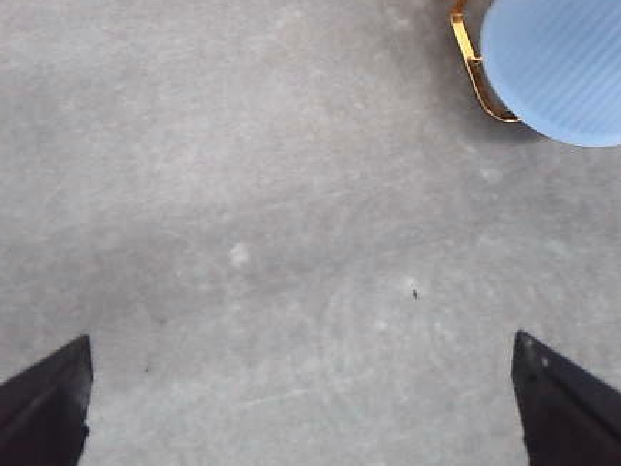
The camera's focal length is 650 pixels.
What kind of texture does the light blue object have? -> Fine parallel ridges
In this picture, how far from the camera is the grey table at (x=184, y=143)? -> 29.8 centimetres.
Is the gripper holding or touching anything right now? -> No, the gripper's fingers are open with nothing between them.
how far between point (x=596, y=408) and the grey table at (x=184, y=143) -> 23.3 centimetres.
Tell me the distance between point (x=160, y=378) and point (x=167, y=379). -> 0.3 centimetres.
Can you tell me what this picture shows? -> A mostly bare grey surface is seen from above, with a ridged light blue rounded object and a shiny gold-coloured metal piece at the top right, and dark gripper fingers in the bottom corners.
